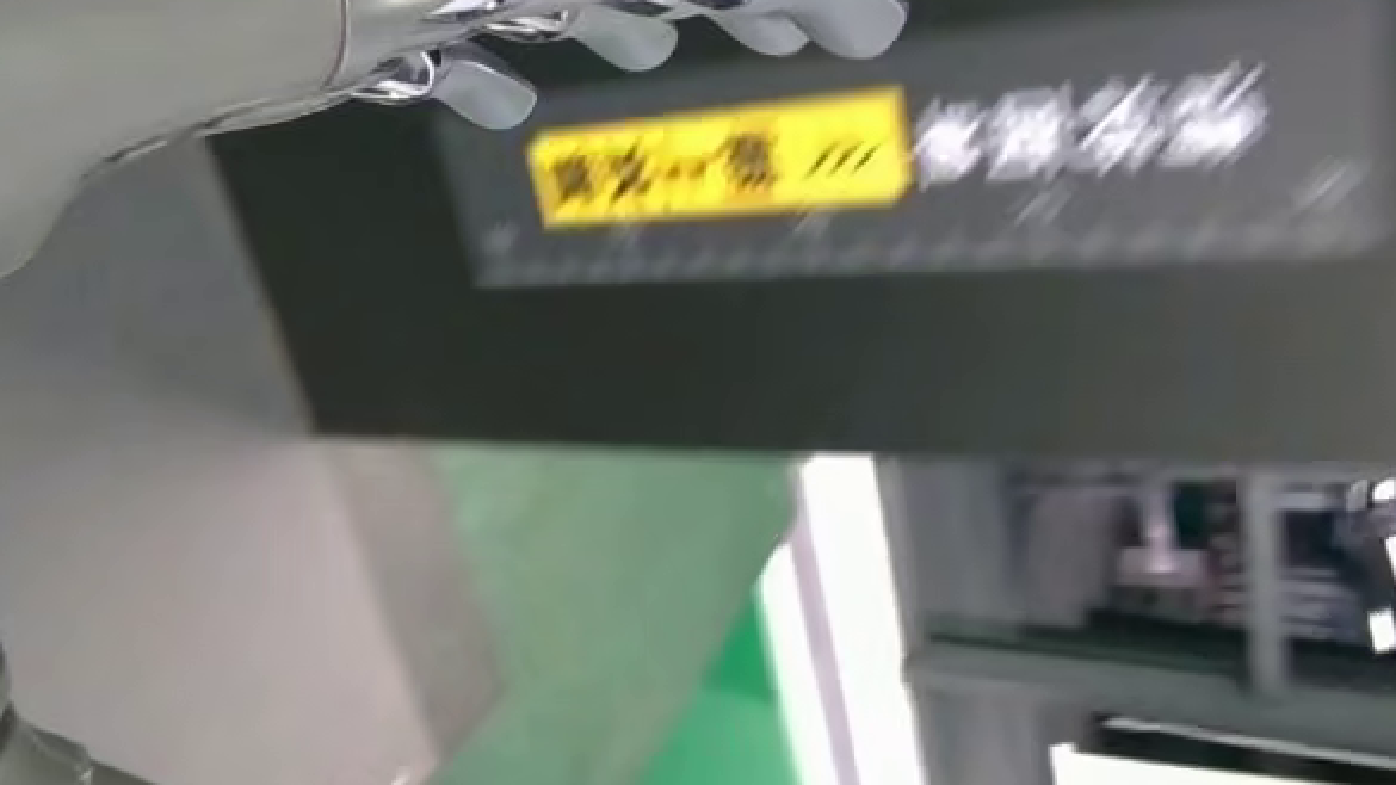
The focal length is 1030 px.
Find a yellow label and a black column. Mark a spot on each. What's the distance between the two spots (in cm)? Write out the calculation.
Yellow label: at (721, 158), depth ≈ 23.7 cm
Black column: at (1113, 172), depth ≈ 20.0 cm
Difference across the image ≈ 7.4 cm
Depth difference = 23.7 - 20.0 = 3.7 cm
Distance = √(difference across the image² + depth difference²) = √(7.4² + 3.7²) = 8.3 cm
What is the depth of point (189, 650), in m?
0.30
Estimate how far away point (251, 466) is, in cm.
32.4
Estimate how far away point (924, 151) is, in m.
0.21
